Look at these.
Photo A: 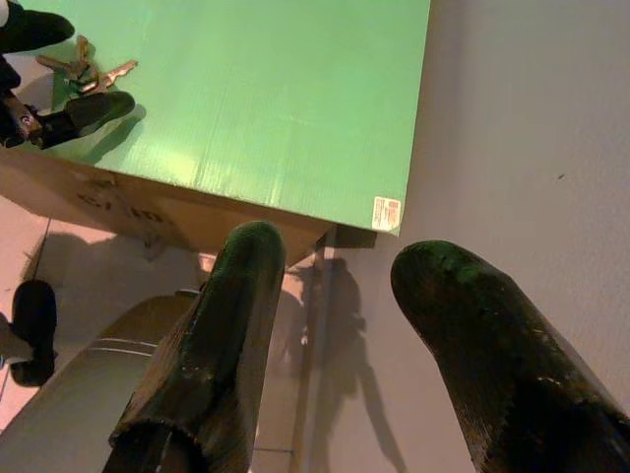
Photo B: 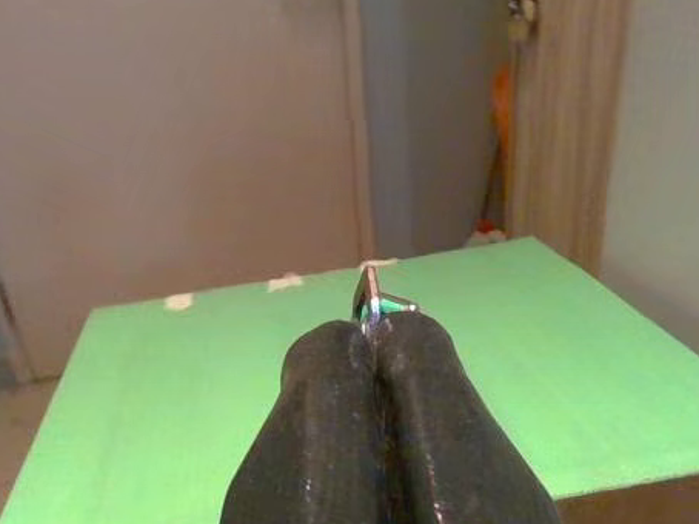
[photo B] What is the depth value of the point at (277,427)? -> 7.0 cm
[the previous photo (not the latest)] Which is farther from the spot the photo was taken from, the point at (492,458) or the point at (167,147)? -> The point at (167,147)
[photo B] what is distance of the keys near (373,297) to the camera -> 10.2 cm
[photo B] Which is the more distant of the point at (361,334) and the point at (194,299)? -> The point at (194,299)
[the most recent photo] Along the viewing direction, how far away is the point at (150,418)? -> 55.5 cm
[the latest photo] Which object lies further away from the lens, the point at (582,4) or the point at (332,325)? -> The point at (582,4)
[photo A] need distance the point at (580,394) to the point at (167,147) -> 29.4 cm
